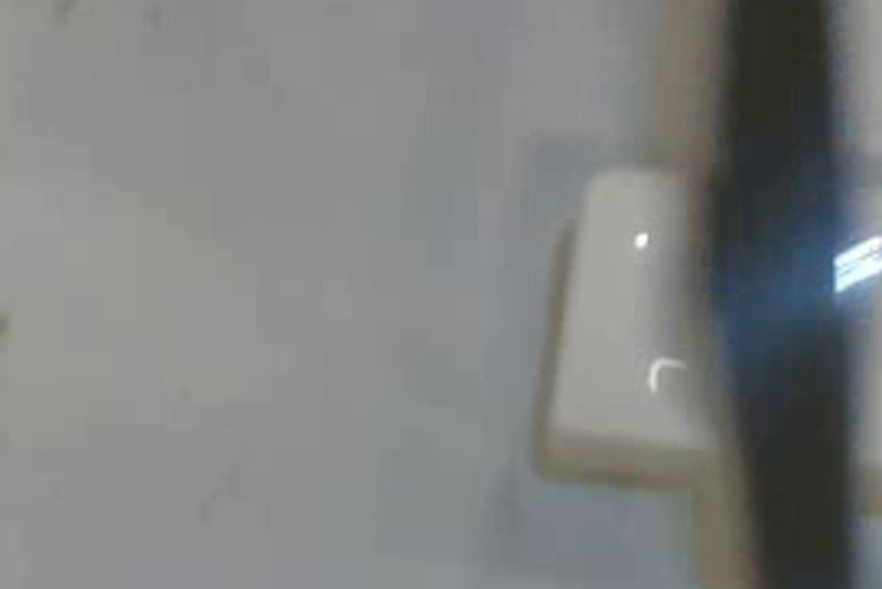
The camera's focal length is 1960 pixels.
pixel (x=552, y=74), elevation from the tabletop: 0 centimetres.
